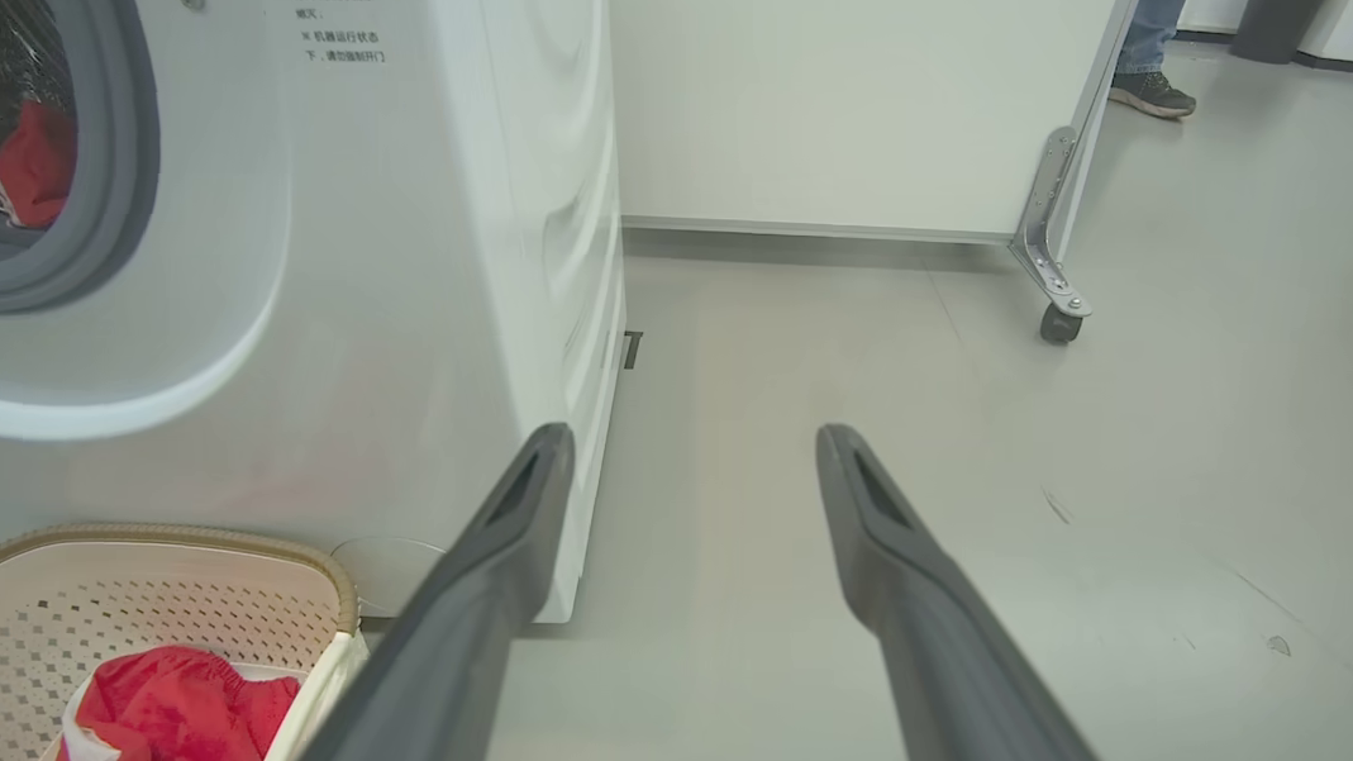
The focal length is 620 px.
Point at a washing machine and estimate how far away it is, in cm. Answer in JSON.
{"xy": [367, 247], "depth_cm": 25.9}
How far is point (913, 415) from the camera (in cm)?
67.3
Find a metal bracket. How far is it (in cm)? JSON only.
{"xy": [1043, 203], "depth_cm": 79.4}
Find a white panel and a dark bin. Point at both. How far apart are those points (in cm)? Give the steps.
White panel: at (860, 70), depth ≈ 70.6 cm
Dark bin: at (1281, 13), depth ≈ 207.2 cm
Gap in the image plane ≈ 226.6 cm
Depth gap = 207.2 − 70.6 = 136.6 cm
Straight-line distance = √(gap in the image plane² + depth gap²) = √(226.6² + 136.6²) = 264.6 cm
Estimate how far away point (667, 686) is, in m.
0.451
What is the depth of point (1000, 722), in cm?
6.1
